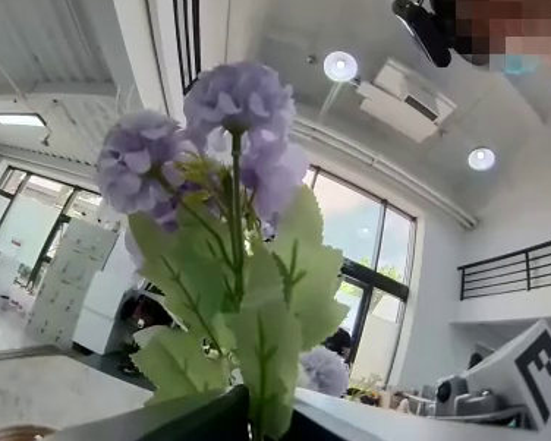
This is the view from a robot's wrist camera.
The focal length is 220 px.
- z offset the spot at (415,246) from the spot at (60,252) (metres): 2.3
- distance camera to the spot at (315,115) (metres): 4.5
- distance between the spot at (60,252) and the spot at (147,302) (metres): 1.7
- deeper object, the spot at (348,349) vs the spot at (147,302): spot at (348,349)
